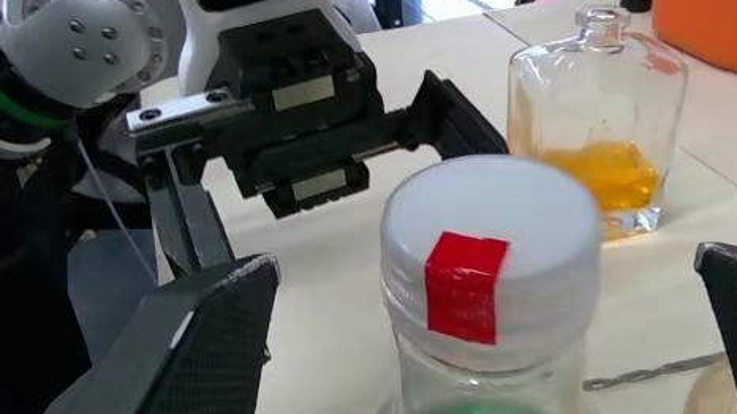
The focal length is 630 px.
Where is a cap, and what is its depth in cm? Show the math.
Position in the image: (492, 255)
Edges: (383, 263), (598, 263)
Apparent size = 598 - 383 = 215 px
Actual size ≈ 3.4 cm
Distance from the camera = focal length × actual size / apparent size = 630 × 3.4 / 215 = 10.0 cm
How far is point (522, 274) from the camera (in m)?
0.090
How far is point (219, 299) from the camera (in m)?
0.079
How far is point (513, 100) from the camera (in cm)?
37.2
